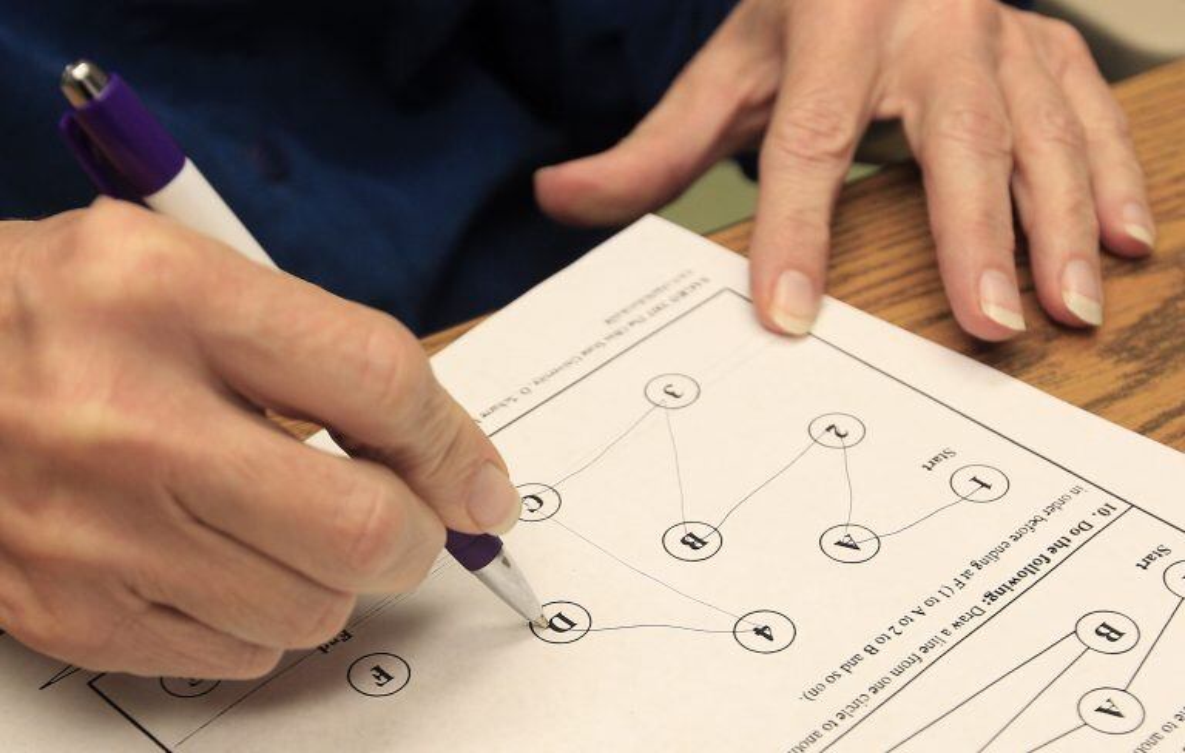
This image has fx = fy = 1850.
Measured along its longest side, the ballpoint pen at pixel x=198, y=209 is about 13.2 cm.
